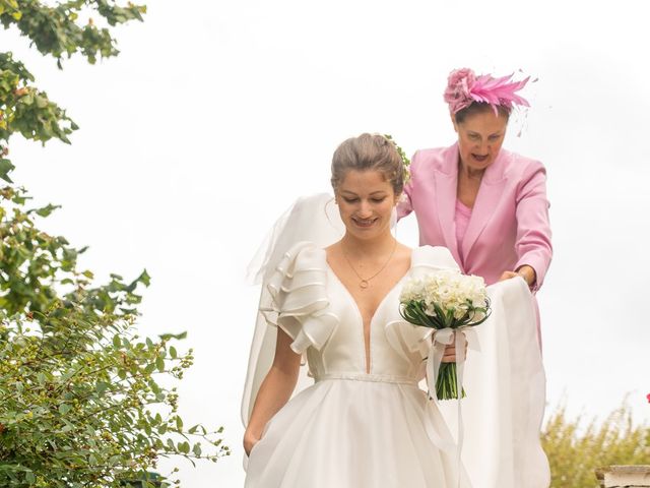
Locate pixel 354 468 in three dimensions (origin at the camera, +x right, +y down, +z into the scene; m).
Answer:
(0.12, 0.89, 7.55)

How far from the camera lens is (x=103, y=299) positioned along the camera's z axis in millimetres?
15077

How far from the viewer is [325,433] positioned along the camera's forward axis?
7.61 meters

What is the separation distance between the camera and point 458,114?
10.1 metres

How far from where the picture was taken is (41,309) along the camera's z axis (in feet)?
51.4

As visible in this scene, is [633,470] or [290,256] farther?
[633,470]

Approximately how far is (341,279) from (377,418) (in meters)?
0.73

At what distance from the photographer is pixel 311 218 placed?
917 cm

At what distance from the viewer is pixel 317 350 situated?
794 centimetres

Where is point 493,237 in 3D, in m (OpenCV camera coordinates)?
(0.91, -0.04, 10.27)

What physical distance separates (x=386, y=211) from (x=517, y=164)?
2.76 metres

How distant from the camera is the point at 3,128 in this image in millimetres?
16010

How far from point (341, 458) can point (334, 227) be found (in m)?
1.89

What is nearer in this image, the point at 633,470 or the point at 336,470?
the point at 336,470

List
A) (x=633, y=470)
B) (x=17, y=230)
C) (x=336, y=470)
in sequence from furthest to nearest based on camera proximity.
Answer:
(x=17, y=230) > (x=633, y=470) > (x=336, y=470)

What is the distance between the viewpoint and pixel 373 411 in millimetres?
7633

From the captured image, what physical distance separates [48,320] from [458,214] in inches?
118

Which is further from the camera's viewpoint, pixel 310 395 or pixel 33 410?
pixel 33 410

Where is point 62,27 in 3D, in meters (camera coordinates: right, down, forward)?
(-2.36, -1.94, 17.00)

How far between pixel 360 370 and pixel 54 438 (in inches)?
143

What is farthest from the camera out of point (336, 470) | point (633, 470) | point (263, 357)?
point (633, 470)

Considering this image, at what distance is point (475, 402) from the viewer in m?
8.29

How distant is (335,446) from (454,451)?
0.50 m
